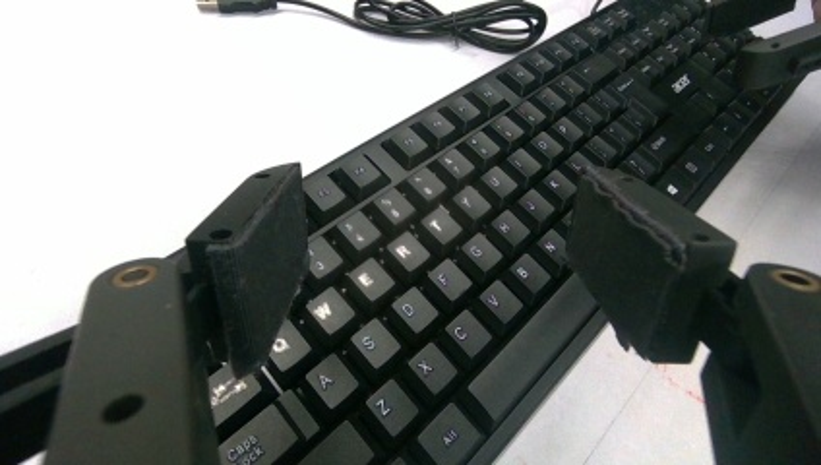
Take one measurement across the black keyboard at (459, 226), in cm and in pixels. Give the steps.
True span ~ 12.6 cm
Opposite edges: (361, 147), (593, 334)
Apparent span = sqrt((593 - 361)**2 + (334 - 147)**2) = 298 px
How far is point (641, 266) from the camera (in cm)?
8.4
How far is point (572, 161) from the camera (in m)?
0.20
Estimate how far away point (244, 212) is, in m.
0.08
